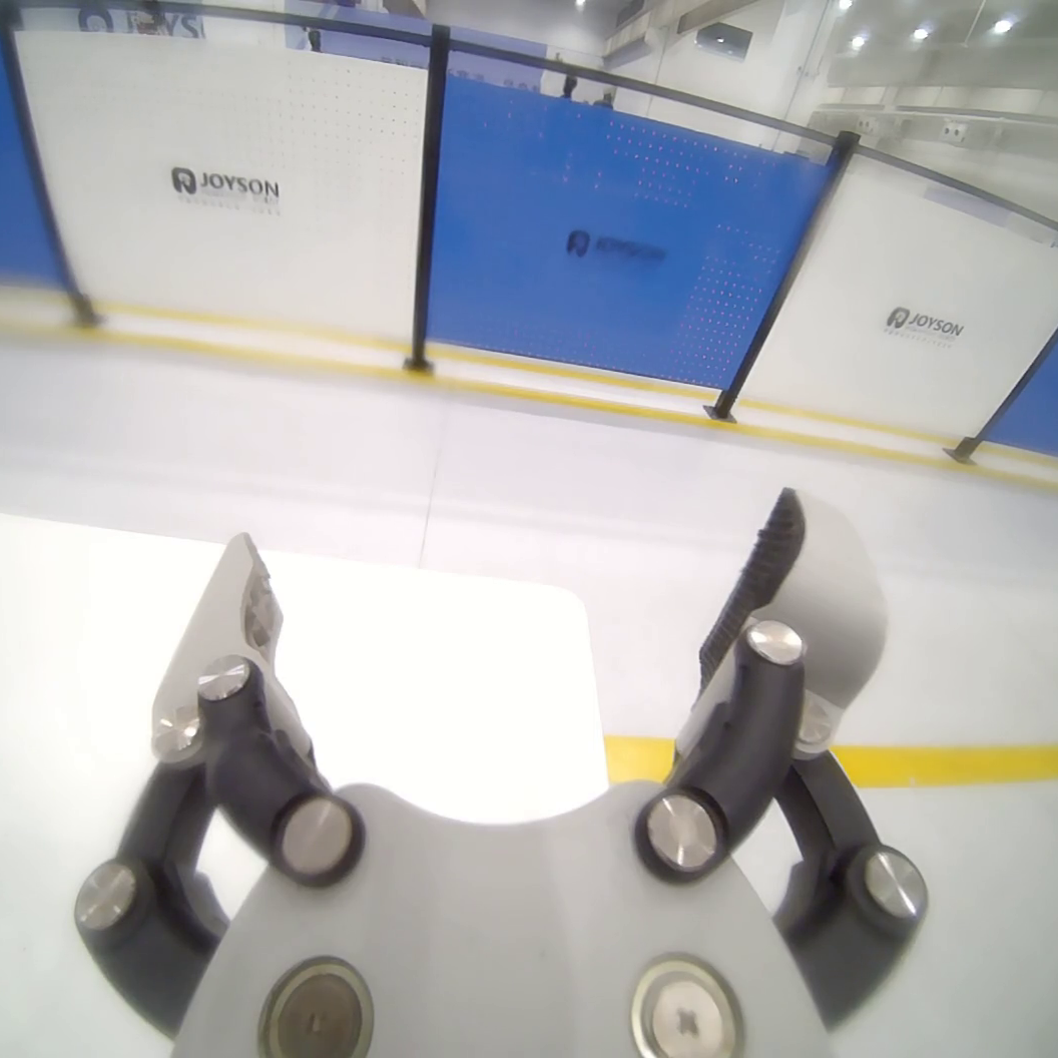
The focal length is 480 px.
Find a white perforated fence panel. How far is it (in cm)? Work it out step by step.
Location: (222, 258)
Edges: (206, 321), (223, 41)
Span in pixels = sqrt((223 - 206)**2 + (321 - 41)**2) = 281 px
Physical span ~ 100.9 cm
Depth = focal length * physical span / span in pixels = 480 * 100.9 / 281 = 172.4 cm
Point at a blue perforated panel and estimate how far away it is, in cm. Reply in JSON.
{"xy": [616, 162], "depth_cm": 168.6}
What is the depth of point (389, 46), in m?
1.483
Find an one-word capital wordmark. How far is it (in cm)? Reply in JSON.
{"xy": [226, 186], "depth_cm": 173.6}
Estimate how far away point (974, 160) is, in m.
1.709
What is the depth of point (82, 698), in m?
0.345
